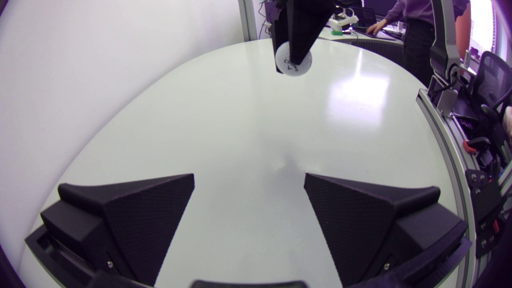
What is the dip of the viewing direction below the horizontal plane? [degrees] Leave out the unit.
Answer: 45
